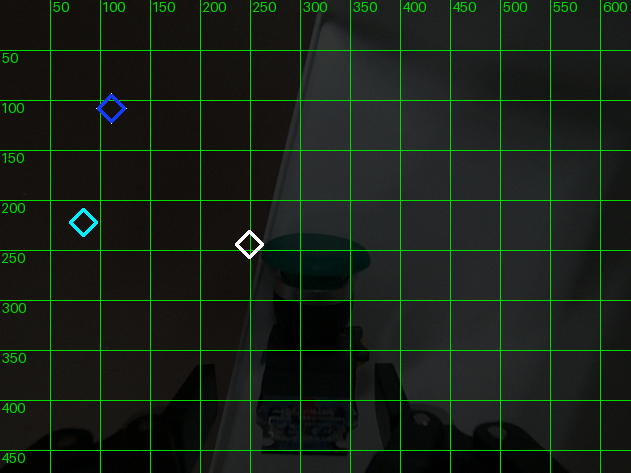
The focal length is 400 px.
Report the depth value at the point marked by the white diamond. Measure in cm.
24 cm

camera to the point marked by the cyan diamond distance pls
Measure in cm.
24 cm

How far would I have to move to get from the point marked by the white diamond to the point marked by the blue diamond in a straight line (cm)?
11 cm

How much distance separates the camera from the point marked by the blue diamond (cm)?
23 cm

